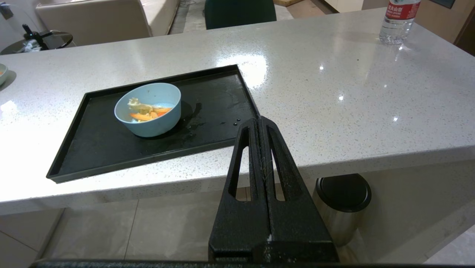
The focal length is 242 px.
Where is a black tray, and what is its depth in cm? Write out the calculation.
Pixel: (93, 156)
Opposite edges: (64, 139), (252, 99)
Apparent size = √((252 - 64)² + (139 - 99)²) = 192 px
Real size ≈ 35.2 cm
Depth = focal length × real size / apparent size = 242 × 35.2 / 192 = 44.4 cm
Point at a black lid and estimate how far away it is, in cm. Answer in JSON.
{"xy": [343, 201], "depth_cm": 90.8}
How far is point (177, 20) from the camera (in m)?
3.21
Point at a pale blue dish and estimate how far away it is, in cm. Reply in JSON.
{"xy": [148, 109], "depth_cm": 45.7}
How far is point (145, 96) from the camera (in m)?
0.48
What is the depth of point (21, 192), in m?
0.37
